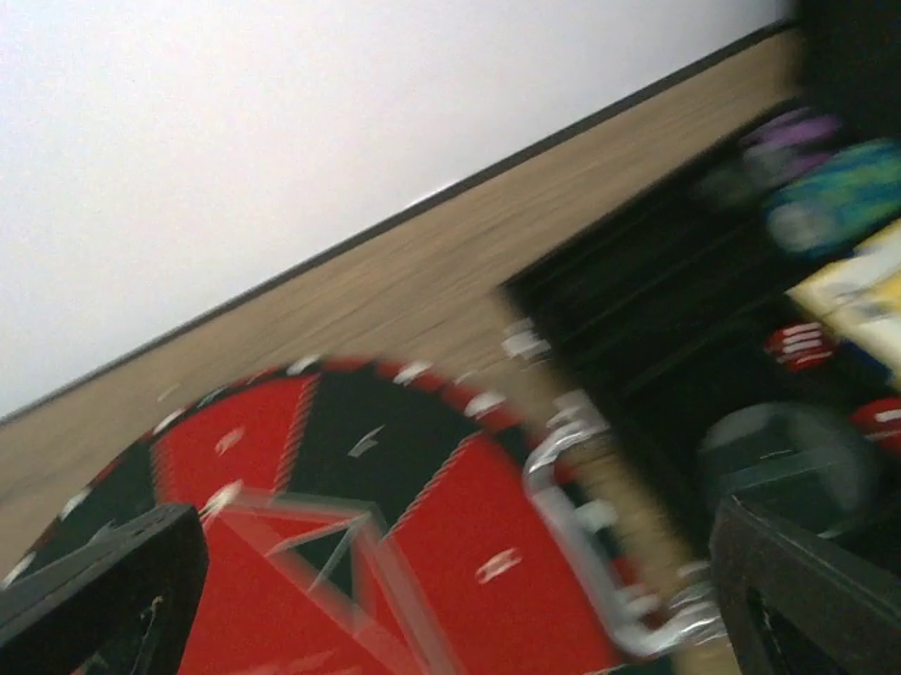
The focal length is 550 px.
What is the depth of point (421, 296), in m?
0.404
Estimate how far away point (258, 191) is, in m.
0.428
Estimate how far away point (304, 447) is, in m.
0.367
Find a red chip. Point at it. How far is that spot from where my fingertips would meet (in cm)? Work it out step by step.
Where the fingertips would meet: pixel (456, 535), depth ≈ 9.5 cm
Red chip: pixel (798, 345), depth ≈ 25.5 cm
Forward = object depth − fingertip depth = 25.5 − 9.5 = 16.0 cm
Right of the fingertips ≈ 16.3 cm
Down from the fingertips ≈ -3.1 cm
Total distance = √(forward² + right² + down²) = √(16.0² + 16.3² + (-3.1)²) = 23.0 cm
